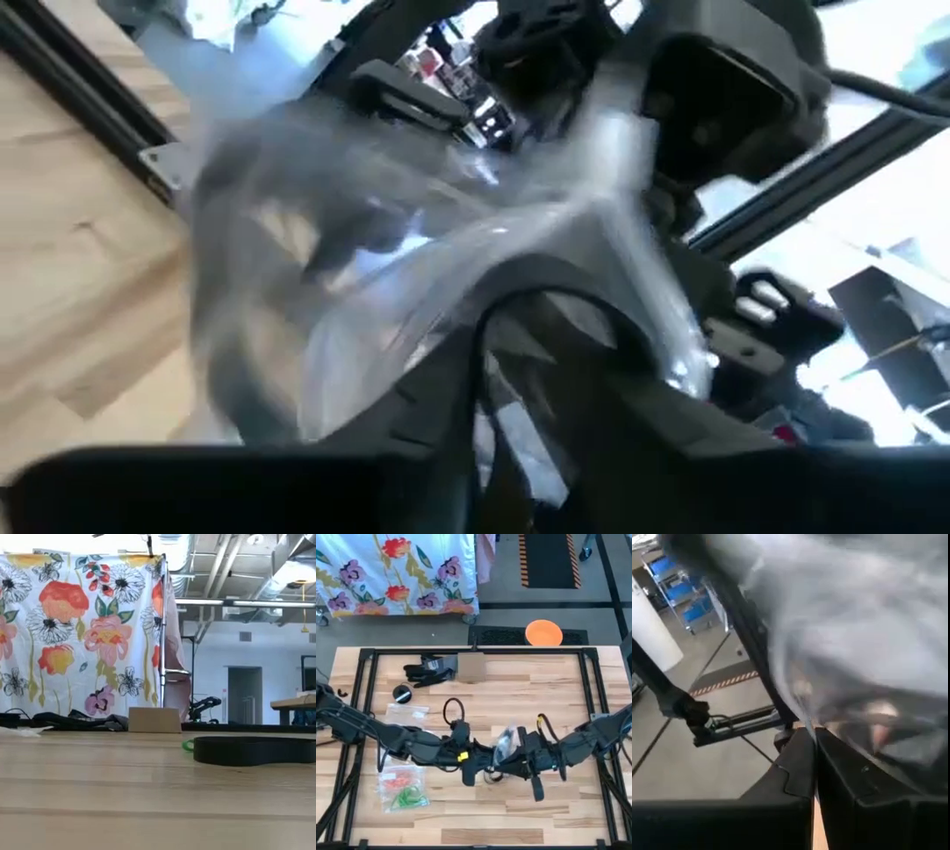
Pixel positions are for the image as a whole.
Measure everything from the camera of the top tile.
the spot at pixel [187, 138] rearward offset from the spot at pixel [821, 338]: 40.6cm
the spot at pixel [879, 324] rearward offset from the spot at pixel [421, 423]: 311.5cm
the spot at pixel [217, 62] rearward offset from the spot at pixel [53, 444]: 204.6cm
